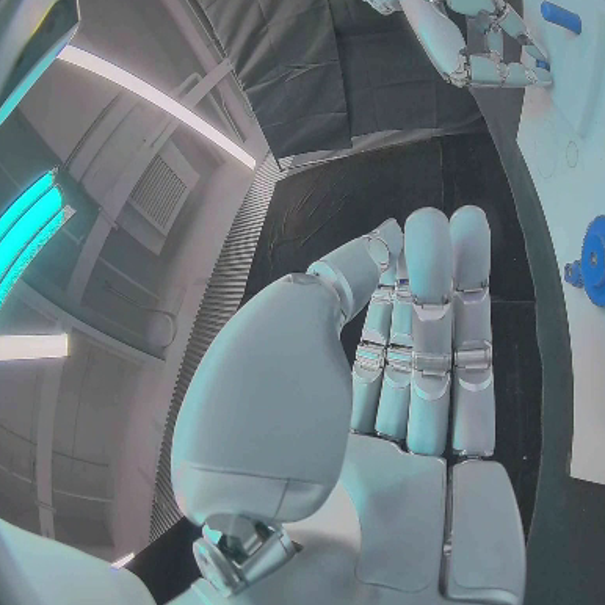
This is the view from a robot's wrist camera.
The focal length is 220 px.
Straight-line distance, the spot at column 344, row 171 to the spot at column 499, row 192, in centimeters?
82.5 centimeters

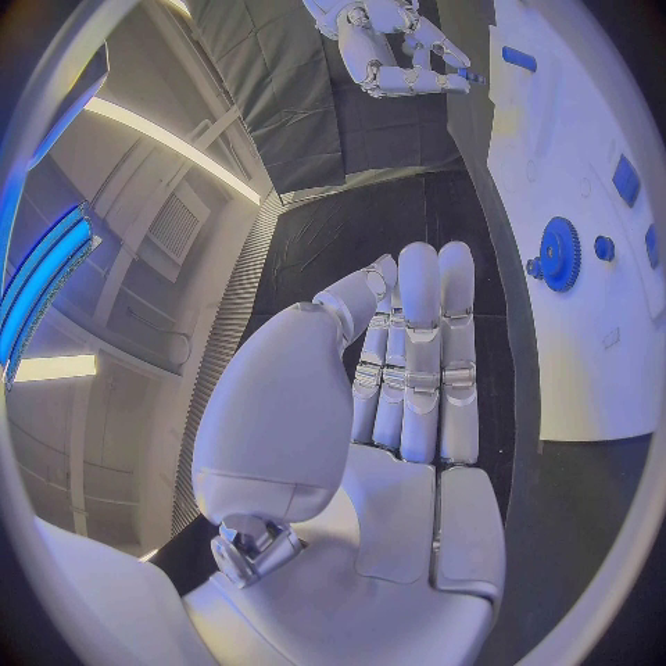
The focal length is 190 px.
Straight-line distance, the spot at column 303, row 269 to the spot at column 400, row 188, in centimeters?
71.0 centimeters

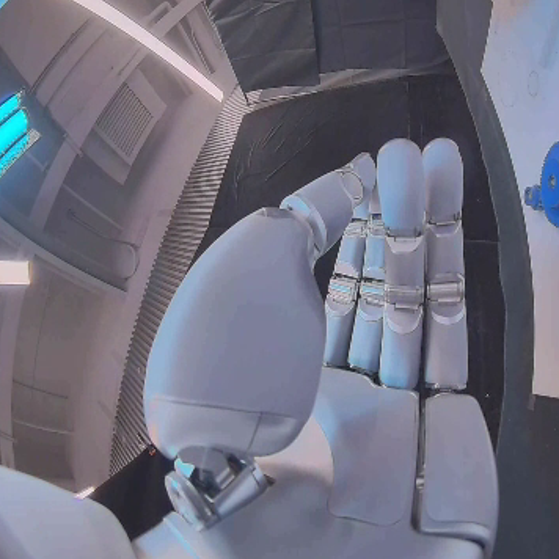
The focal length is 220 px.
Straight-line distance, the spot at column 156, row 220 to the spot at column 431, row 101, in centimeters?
184.3 centimeters

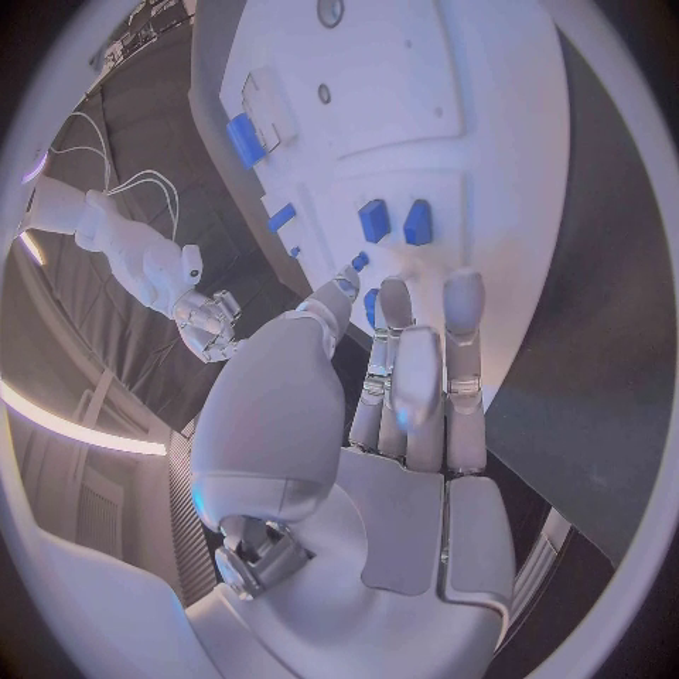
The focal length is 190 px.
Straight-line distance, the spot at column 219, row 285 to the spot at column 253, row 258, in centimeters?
24.4 centimeters

